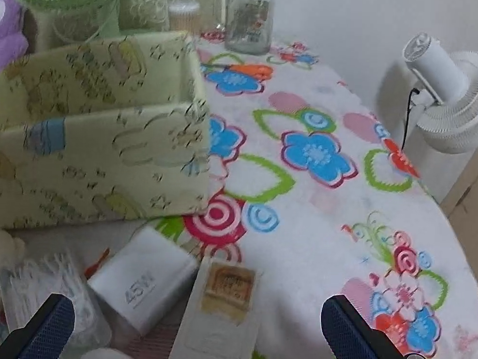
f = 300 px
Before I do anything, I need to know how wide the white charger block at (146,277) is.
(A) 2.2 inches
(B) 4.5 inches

A

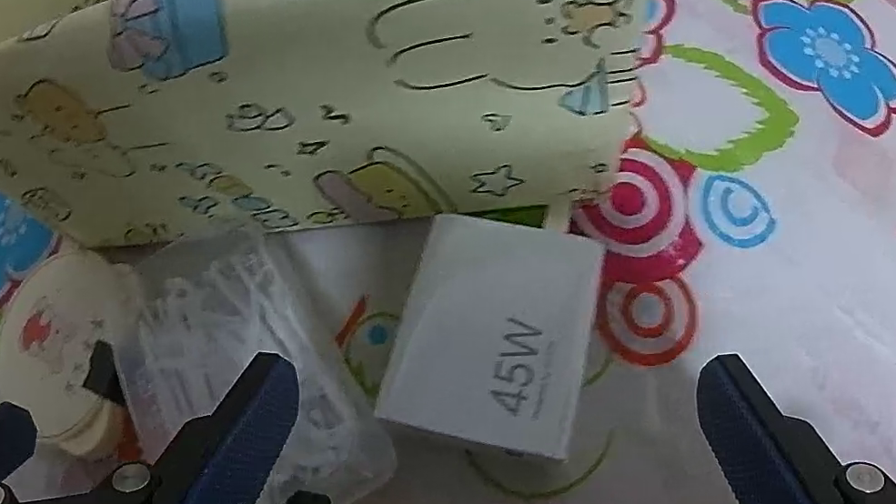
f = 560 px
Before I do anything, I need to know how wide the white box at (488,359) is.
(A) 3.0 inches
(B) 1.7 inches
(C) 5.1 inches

B

